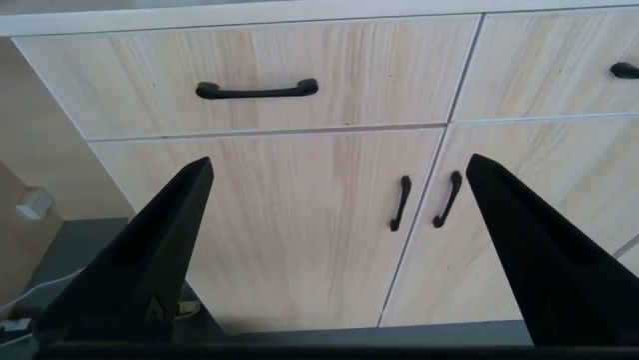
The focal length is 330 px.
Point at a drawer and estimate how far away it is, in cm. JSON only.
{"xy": [329, 74], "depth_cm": 36.8}
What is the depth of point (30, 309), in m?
1.106
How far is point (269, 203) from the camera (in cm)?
56.0
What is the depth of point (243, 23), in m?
0.313
